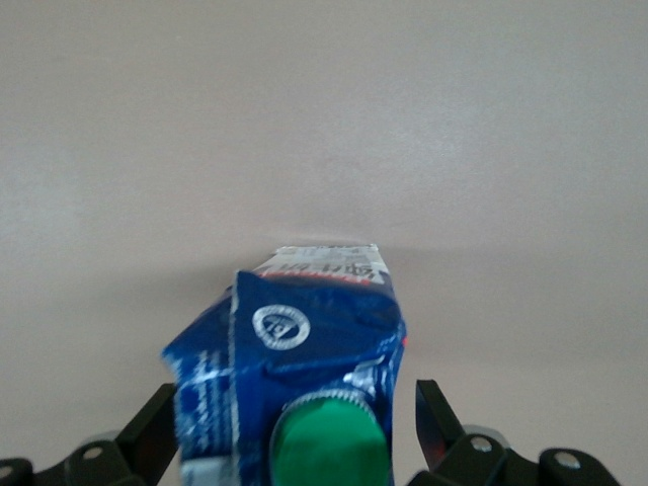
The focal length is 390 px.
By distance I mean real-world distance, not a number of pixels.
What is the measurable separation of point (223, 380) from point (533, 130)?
27.5 centimetres

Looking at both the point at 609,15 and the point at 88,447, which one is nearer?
the point at 88,447

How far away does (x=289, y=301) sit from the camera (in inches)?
5.16

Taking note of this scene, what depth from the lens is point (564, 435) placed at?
0.979ft

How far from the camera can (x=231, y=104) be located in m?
0.286

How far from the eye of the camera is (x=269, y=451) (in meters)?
0.107

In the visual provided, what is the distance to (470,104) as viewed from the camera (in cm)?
27.9

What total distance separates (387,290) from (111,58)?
0.273 m

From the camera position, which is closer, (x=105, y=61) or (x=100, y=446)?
(x=100, y=446)

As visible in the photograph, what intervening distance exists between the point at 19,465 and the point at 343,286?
0.107 m

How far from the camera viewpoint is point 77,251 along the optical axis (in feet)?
0.987

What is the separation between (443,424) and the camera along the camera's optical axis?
0.380ft

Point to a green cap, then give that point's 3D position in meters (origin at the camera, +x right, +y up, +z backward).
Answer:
(329, 446), at (0.001, -0.054, -0.105)

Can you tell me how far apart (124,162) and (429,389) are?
269 mm

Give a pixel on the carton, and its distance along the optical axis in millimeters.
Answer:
[304,345], 114 millimeters

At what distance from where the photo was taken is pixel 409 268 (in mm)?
292

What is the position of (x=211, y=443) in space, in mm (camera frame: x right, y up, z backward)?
(-32, -54, -106)

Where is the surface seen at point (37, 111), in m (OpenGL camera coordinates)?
(-0.218, 0.100, -0.292)

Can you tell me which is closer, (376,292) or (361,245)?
(376,292)
